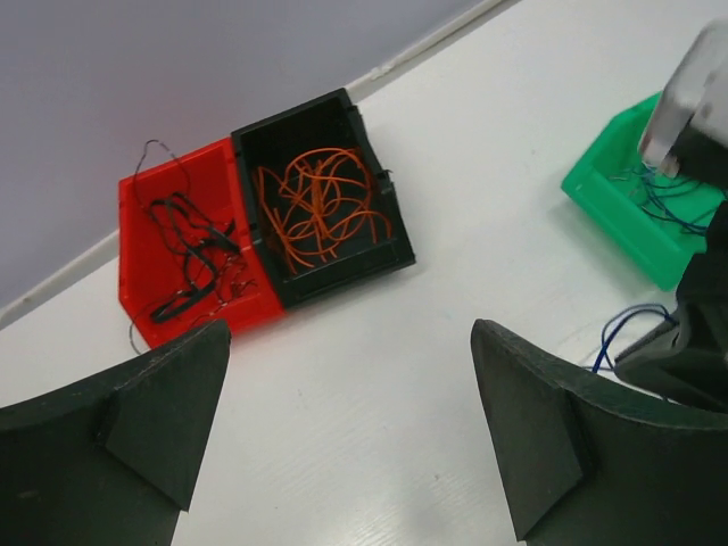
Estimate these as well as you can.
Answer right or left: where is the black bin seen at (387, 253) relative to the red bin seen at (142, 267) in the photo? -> right
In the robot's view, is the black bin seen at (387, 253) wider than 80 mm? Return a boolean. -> true
